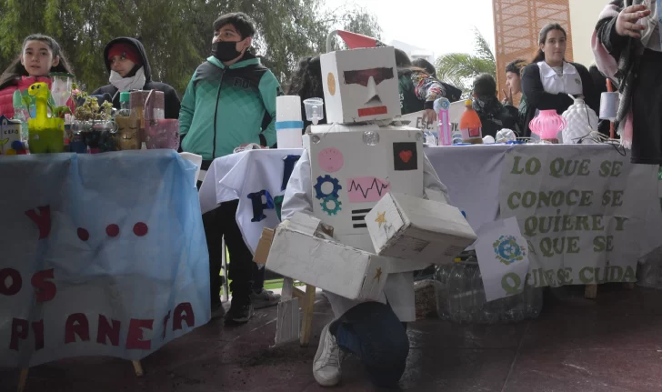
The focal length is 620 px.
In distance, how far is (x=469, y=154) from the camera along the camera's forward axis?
309 centimetres

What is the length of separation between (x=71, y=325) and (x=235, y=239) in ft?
3.66

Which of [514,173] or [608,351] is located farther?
[514,173]

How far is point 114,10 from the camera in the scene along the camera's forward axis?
11742 millimetres

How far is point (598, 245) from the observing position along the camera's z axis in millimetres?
3457

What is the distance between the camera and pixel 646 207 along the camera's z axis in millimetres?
3533

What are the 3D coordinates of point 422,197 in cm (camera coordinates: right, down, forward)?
(36, 1, 243)

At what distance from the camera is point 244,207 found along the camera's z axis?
2930 millimetres

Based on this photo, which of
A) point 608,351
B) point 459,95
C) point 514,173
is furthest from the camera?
point 459,95

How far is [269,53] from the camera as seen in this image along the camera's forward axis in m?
13.8

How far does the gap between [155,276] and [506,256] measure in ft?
5.59

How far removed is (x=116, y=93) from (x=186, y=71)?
9.14 m

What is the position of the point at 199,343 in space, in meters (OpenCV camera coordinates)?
(-0.66, 0.74, 3.09)

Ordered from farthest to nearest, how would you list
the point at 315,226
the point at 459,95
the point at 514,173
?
the point at 459,95, the point at 514,173, the point at 315,226

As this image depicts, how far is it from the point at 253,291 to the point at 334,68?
1985 mm

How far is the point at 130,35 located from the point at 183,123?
917cm

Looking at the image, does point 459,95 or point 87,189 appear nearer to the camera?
point 87,189

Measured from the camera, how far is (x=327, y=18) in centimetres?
1614

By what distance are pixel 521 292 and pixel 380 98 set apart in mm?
1414

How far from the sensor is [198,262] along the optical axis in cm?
273

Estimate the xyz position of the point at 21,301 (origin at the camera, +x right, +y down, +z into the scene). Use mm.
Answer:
(-1229, 419, 2441)

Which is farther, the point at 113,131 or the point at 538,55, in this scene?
the point at 538,55

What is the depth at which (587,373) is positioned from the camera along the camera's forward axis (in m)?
2.37
